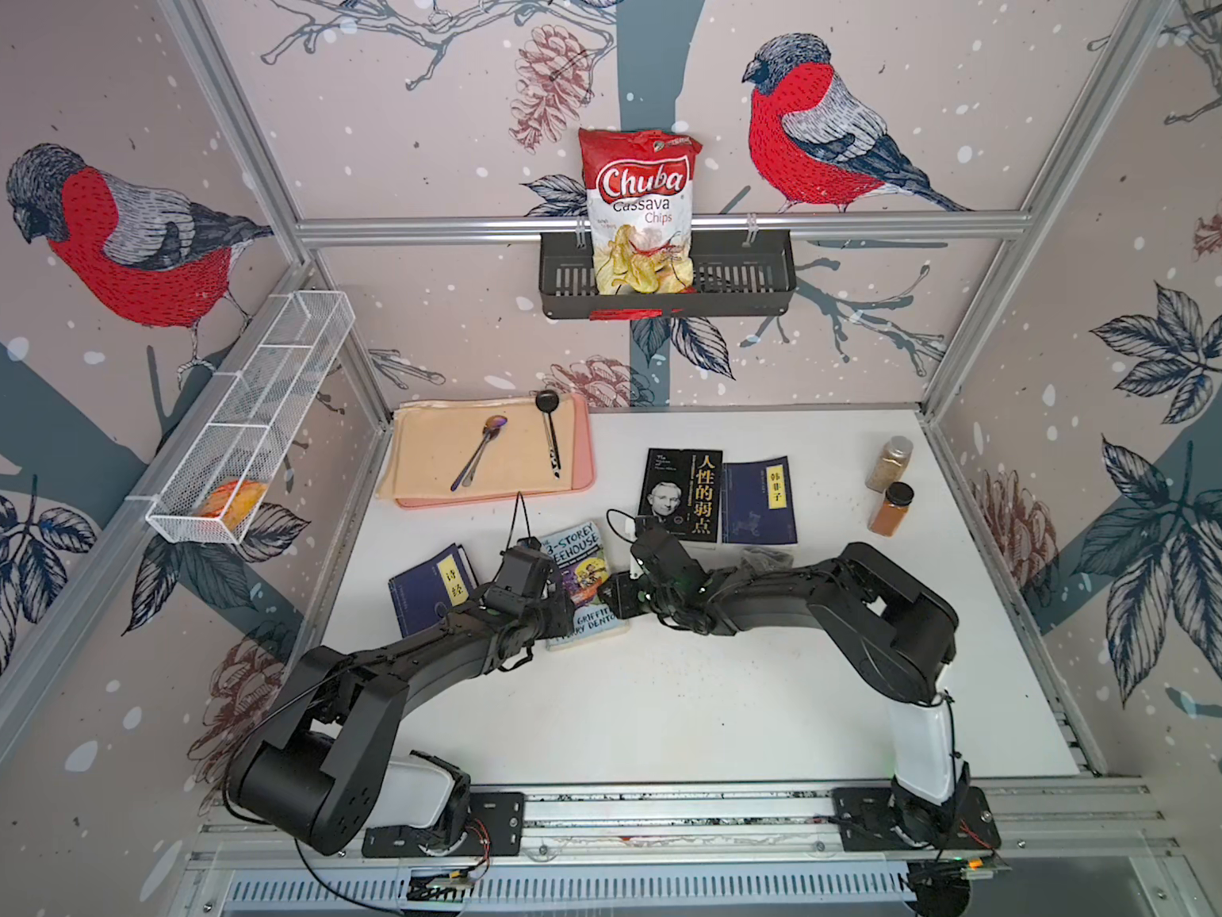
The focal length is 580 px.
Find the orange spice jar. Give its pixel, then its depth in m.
(887, 518), 0.995 m
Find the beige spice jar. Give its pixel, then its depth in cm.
(890, 463), 103.4 cm
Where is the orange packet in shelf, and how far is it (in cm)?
(238, 500), 67.2 cm
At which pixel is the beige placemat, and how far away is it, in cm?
(470, 446), 116.8 cm
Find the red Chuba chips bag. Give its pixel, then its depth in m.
(638, 184), 0.830 m
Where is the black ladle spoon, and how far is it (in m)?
(547, 401), 1.230 m
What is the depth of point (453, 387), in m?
1.233
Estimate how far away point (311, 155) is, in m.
0.876
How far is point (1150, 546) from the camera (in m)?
0.763
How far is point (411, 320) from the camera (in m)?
1.116
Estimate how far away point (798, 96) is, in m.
0.839
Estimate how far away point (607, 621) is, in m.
0.911
